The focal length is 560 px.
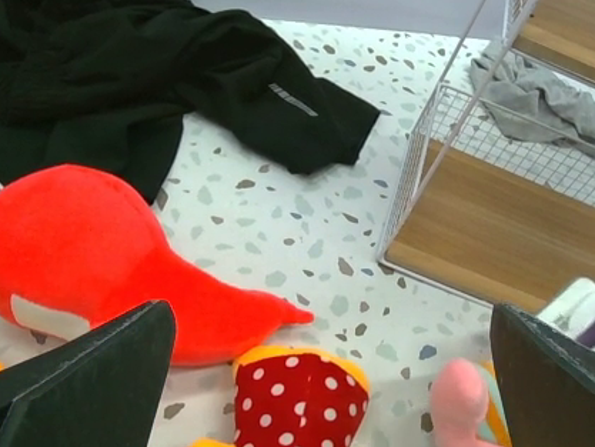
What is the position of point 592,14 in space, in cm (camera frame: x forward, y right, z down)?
(37.5, 21.1, -15.0)

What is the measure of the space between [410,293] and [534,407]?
0.40m

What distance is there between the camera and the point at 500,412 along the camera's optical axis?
0.35m

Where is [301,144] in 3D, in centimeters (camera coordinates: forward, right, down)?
(55.8, 0.5, -7.8)

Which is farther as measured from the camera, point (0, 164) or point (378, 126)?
point (378, 126)

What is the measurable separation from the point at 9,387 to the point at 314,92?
53.3 cm

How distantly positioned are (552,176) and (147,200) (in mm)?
472

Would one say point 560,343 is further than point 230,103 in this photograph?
No

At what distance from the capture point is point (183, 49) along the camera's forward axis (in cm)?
53.2

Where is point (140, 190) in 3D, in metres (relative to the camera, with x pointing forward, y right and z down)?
(0.489, -0.132, -0.028)

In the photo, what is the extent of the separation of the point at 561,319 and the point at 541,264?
349mm

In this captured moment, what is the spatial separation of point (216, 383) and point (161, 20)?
336 mm

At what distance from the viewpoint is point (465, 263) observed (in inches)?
20.42

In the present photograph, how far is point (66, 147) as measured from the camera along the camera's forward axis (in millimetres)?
481

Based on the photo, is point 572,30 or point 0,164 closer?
point 572,30

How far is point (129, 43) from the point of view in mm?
503

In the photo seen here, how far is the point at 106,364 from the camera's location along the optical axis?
0.11 metres

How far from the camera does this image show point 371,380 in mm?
439

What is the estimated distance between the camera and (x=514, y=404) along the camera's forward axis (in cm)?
12.2

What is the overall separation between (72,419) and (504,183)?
58.3 centimetres

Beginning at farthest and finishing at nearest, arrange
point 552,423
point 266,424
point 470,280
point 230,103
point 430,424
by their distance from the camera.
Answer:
point 230,103
point 470,280
point 430,424
point 266,424
point 552,423

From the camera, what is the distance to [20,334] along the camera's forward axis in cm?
40.4

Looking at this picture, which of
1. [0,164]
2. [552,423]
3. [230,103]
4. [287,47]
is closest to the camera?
[552,423]
